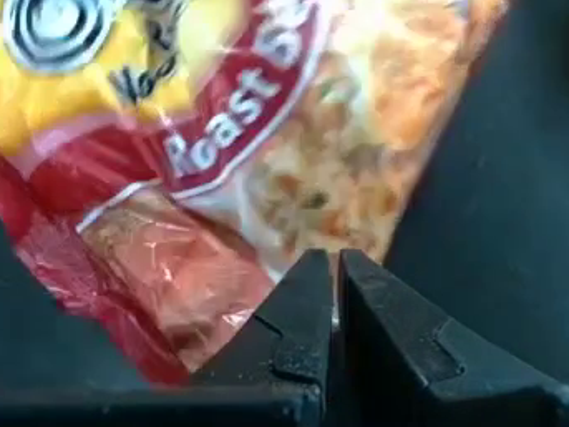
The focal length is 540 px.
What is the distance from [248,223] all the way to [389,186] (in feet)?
0.10

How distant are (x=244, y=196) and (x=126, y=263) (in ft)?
0.09

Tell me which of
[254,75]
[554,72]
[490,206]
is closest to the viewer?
[254,75]

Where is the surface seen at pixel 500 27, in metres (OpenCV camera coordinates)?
(0.071, -0.061, 0.174)

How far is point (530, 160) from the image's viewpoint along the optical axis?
149 millimetres

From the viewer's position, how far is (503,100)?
0.16 meters

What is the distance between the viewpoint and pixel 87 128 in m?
0.11

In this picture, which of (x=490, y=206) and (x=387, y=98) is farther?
(x=490, y=206)

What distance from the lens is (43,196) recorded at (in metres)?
0.11

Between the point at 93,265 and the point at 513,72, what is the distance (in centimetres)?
13.3

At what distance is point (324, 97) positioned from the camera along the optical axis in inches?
4.18

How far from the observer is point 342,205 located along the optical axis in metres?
0.11

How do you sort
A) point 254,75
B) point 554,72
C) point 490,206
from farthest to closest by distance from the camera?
point 554,72 > point 490,206 > point 254,75

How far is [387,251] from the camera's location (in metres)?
0.14

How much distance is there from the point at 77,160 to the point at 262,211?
0.126ft

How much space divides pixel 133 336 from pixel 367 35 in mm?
78

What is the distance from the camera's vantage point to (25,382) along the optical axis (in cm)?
12.4

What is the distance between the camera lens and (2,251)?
0.14 metres

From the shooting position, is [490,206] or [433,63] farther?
[490,206]

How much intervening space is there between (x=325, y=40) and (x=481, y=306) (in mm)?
73

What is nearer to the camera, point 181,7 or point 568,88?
point 181,7

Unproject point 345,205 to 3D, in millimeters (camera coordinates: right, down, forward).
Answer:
(13, -2, 112)

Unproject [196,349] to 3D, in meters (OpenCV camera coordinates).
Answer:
(-0.017, 0.027, 0.109)
